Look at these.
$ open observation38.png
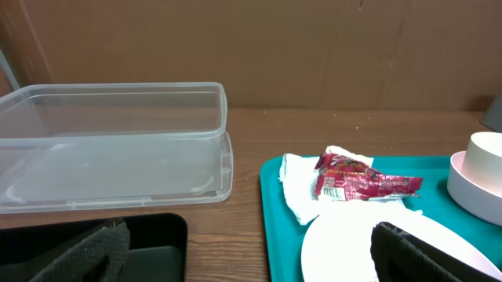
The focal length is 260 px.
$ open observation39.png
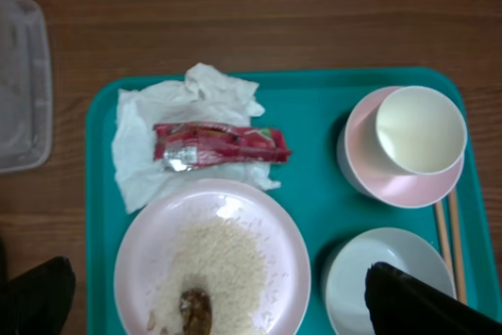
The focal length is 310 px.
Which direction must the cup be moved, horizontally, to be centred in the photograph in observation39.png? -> left
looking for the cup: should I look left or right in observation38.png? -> right
